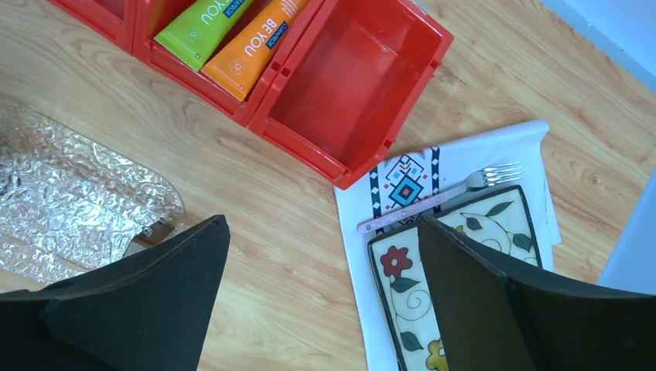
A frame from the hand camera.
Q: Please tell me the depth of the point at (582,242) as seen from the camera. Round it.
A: about 46cm
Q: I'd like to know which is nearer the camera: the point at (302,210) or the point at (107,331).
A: the point at (107,331)
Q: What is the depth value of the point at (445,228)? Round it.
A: about 12cm
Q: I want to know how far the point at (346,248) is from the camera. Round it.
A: about 39cm
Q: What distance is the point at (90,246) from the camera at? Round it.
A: about 33cm
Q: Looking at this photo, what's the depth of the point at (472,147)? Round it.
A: about 40cm
